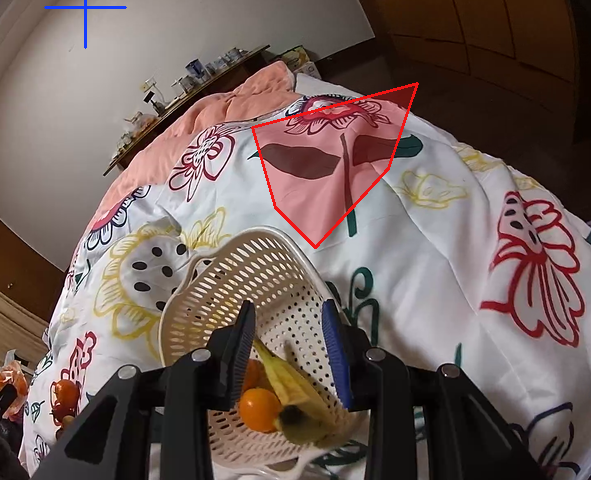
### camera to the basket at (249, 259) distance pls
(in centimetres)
21.4

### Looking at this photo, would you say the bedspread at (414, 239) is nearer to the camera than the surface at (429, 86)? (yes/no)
yes

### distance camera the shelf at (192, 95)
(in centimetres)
183.2

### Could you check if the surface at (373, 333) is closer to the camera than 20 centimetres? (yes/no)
yes

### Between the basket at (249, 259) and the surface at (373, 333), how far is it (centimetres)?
11.7

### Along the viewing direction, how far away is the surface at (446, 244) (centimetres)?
18.4

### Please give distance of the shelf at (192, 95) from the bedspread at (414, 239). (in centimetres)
229.6

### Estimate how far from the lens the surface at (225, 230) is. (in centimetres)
31.4

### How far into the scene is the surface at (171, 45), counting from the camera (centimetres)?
177.6

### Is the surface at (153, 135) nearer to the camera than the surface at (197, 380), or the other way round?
surface at (197, 380)

